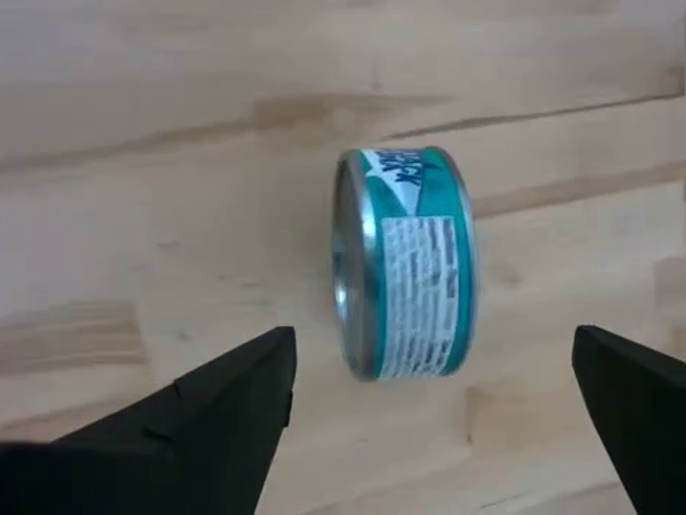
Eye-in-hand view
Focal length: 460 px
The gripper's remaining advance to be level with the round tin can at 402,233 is 2.9cm.
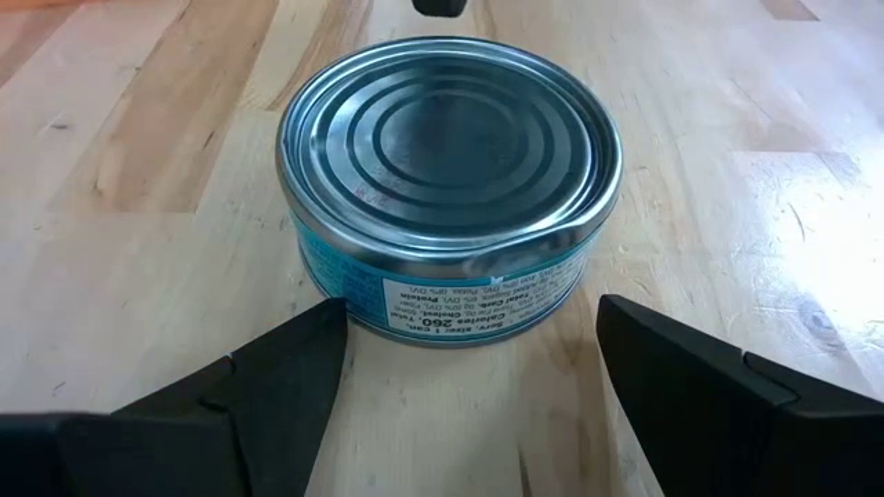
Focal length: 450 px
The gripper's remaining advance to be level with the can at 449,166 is 0.5cm.
